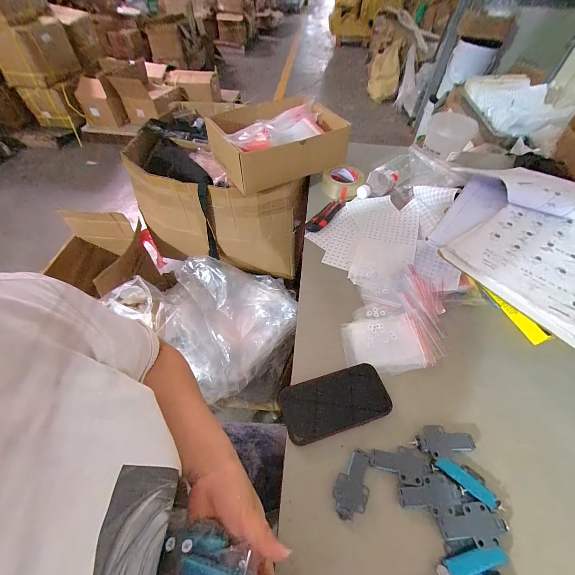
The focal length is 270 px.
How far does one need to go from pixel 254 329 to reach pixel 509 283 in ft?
2.110

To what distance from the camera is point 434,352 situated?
1.579 ft

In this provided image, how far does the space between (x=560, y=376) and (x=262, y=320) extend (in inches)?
26.88

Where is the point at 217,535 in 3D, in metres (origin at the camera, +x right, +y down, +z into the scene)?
(-0.072, 0.254, 0.278)

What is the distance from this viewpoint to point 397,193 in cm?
78.9

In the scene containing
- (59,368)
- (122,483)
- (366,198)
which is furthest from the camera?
(366,198)

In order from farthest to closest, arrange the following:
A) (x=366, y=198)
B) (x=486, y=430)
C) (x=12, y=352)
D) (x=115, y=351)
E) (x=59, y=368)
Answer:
(x=366, y=198), (x=486, y=430), (x=115, y=351), (x=59, y=368), (x=12, y=352)

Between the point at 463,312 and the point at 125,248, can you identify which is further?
the point at 125,248

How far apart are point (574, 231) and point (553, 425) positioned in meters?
0.346

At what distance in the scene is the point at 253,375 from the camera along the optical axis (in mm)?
805

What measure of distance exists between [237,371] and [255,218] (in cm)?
45.0

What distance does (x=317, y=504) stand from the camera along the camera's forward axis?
1.155ft

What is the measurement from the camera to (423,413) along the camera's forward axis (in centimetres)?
41.2

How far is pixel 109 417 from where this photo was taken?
23.2 cm

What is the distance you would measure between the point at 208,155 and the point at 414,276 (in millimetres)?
703

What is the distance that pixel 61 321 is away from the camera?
0.720 feet

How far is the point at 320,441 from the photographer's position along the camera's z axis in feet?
1.279

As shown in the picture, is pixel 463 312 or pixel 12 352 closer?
pixel 12 352

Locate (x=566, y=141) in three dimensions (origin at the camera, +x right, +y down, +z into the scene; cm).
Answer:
(81.9, -42.9, 79.5)

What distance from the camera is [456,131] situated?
2.170 feet

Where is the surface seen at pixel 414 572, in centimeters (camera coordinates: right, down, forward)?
(14.6, 32.8, 31.2)

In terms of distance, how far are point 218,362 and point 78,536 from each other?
586 mm

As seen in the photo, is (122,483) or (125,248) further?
(125,248)
